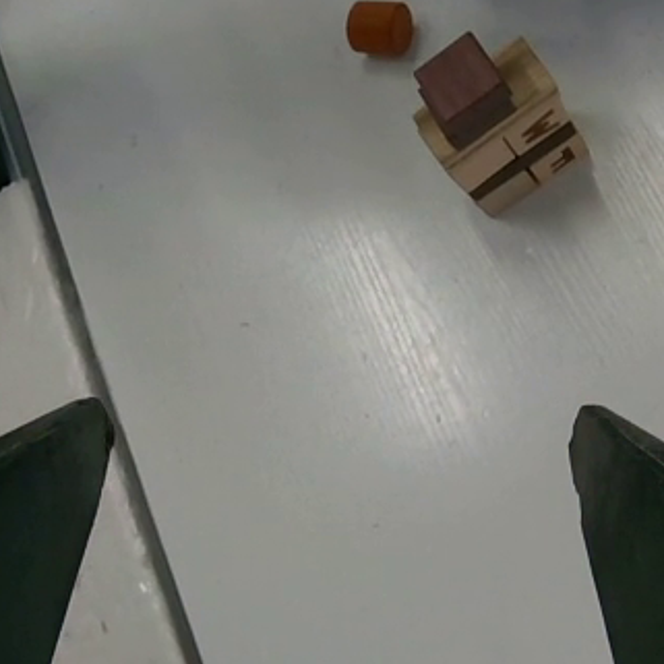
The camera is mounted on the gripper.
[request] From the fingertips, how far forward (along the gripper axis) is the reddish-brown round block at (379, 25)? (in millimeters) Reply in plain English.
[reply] 342 mm more.
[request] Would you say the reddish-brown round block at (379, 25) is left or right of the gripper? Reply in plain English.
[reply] Pretty sure it's right.
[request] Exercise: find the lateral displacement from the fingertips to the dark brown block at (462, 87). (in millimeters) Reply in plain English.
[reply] Looks like 43 mm to the right.
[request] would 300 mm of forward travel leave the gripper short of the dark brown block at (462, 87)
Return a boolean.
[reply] False
